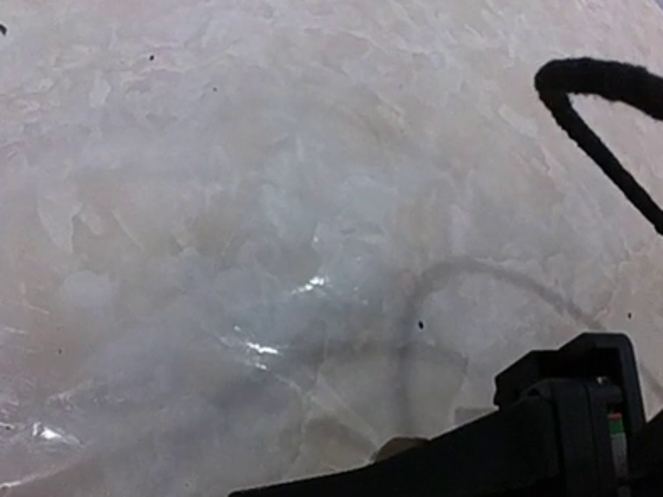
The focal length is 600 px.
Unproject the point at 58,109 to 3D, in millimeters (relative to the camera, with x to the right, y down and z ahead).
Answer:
(-104, -53, 206)

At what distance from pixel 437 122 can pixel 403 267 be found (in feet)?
0.272

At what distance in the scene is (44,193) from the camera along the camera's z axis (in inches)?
7.55

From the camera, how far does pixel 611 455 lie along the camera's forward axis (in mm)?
118

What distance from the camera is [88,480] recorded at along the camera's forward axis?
6.27 inches

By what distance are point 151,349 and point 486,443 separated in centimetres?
11.1

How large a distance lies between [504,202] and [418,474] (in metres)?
0.177

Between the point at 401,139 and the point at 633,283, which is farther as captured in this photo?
the point at 633,283

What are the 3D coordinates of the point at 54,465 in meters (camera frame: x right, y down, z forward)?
(-0.084, 0.062, 0.157)

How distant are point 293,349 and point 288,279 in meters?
0.026

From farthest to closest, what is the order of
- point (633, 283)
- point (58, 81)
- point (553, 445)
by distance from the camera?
point (633, 283)
point (58, 81)
point (553, 445)

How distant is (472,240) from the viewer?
0.832ft

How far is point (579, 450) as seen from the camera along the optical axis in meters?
0.119

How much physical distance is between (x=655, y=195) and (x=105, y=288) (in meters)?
0.310

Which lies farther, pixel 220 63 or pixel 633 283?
pixel 633 283

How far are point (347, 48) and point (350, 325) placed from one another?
0.455 feet

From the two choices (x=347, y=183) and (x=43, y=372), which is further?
(x=347, y=183)

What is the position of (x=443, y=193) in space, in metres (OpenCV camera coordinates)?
(0.049, -0.024, 0.259)

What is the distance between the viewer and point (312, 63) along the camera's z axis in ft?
0.865

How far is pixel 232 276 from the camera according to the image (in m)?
0.206

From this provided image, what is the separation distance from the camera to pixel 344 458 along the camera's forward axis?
19.1cm

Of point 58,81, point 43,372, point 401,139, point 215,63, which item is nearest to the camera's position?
point 43,372

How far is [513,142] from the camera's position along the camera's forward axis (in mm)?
293
